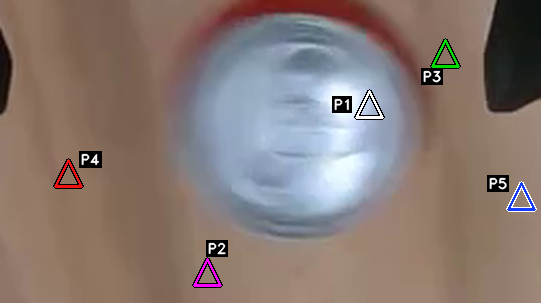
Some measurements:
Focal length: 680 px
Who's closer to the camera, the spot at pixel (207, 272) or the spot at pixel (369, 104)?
spot at pixel (369, 104)

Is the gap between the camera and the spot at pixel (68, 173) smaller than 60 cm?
yes

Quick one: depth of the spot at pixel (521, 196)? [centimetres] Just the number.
28.4

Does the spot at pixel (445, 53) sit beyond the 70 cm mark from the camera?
no

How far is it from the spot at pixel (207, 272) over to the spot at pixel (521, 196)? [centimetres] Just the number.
14.1

